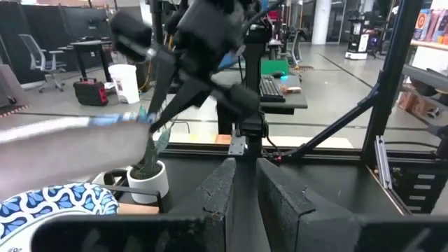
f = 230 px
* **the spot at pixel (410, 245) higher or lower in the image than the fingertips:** lower
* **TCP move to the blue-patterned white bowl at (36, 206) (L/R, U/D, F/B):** left 29.0cm, down 16.5cm, forward 17.4cm
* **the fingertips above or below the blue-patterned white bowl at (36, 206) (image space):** above
